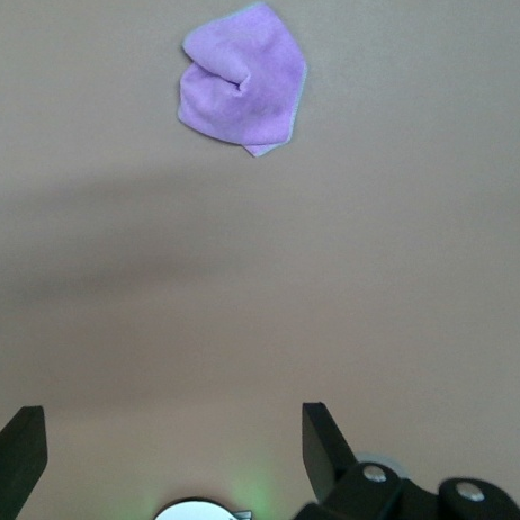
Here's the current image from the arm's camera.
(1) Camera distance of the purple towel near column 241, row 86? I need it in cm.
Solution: about 46 cm
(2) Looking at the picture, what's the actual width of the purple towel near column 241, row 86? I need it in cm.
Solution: about 14 cm
